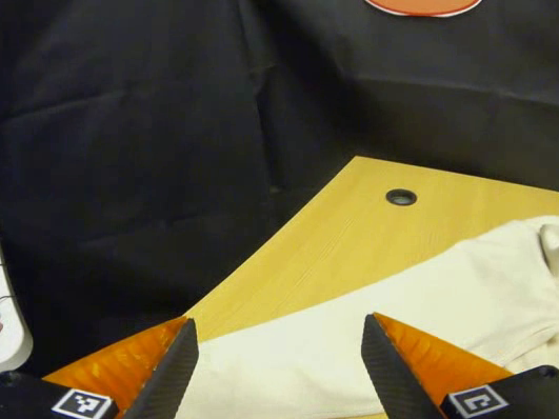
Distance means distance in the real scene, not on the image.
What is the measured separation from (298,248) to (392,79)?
41.3 centimetres

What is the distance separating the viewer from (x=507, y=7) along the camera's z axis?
37.8cm

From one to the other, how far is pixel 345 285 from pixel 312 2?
0.60 m

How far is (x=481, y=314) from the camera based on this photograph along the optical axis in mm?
303

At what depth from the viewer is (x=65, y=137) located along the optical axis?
1.988ft

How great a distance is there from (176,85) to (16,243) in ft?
1.93

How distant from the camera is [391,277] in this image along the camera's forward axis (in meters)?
0.38

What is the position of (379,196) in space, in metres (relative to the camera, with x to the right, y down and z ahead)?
(0.174, -0.024, 0.567)

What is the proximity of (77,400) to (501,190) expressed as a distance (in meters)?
0.66

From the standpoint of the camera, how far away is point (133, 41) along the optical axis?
1.879ft

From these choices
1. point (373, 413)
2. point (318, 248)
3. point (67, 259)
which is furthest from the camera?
point (67, 259)

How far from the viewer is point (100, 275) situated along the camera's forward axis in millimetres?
779

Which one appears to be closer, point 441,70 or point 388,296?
point 388,296

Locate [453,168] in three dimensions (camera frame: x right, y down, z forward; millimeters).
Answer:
(351, -88, 611)

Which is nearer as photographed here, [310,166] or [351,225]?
[351,225]

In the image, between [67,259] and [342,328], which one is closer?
[342,328]

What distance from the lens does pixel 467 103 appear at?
52.2cm

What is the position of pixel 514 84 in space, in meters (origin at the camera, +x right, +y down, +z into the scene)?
(0.417, -0.242, 0.451)

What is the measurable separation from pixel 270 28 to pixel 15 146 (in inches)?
25.26

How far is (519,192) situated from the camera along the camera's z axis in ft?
1.68

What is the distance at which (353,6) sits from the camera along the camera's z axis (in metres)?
0.53

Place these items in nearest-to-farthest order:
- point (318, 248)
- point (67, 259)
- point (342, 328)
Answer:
point (342, 328)
point (318, 248)
point (67, 259)

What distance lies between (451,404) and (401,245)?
1.287ft
